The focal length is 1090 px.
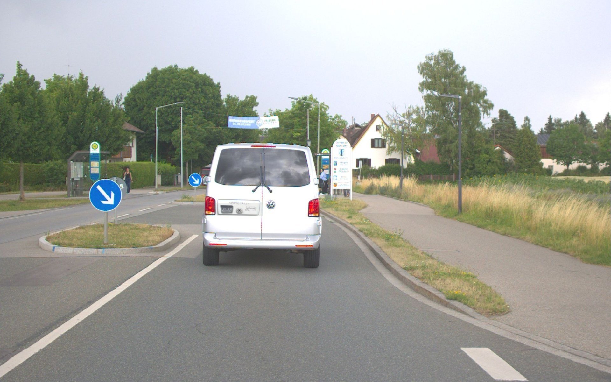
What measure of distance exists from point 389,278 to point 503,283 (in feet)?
6.15

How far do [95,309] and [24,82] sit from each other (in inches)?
1762

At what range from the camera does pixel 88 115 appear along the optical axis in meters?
63.6

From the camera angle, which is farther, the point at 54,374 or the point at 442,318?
the point at 442,318

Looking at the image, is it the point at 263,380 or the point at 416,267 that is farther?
the point at 416,267

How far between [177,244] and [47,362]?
40.9ft

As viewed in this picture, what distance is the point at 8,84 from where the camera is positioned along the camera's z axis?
47548 mm

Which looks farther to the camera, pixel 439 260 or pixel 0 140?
pixel 0 140

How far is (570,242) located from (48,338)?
51.0ft

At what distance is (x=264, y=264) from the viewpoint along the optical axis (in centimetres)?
1776

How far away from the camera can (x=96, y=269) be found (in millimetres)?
16182

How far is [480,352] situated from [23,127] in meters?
40.3

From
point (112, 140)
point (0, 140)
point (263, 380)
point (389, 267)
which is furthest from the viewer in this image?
point (112, 140)

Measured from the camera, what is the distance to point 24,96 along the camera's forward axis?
177 feet

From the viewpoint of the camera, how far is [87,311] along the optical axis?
11413mm

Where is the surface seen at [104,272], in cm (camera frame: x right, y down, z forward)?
(-286, 122, 1567)

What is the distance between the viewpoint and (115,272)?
15817 mm

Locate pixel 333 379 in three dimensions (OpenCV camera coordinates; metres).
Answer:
(0.23, 1.42, 8.10)

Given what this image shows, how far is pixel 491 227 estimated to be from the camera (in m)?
30.6

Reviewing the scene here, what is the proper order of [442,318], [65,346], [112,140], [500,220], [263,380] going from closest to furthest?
[263,380]
[65,346]
[442,318]
[500,220]
[112,140]

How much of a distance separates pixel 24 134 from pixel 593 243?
102 feet

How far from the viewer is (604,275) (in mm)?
16932

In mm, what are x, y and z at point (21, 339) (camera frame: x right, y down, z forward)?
(-2497, 1344, 9670)
